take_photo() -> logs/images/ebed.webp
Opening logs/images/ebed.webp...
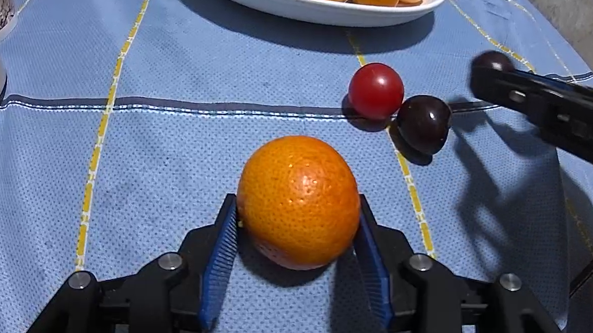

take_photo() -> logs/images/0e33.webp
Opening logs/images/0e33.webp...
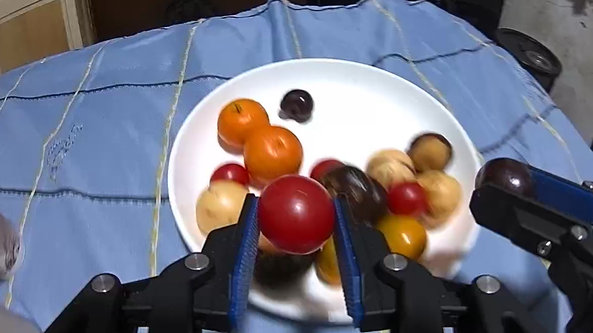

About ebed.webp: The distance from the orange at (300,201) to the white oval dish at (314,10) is 5.2 inches.
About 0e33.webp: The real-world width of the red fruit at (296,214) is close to 1.1 inches.
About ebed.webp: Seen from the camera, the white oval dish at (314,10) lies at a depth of 7.1 inches.
